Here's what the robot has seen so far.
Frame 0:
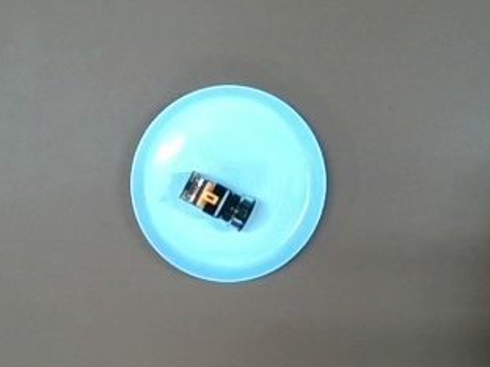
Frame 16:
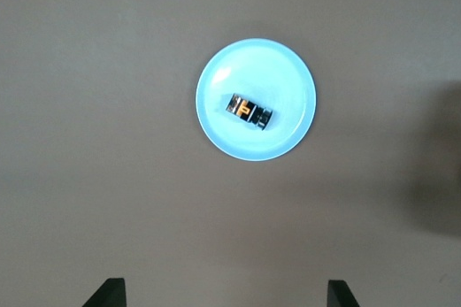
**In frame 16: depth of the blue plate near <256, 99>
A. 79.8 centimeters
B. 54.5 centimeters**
B

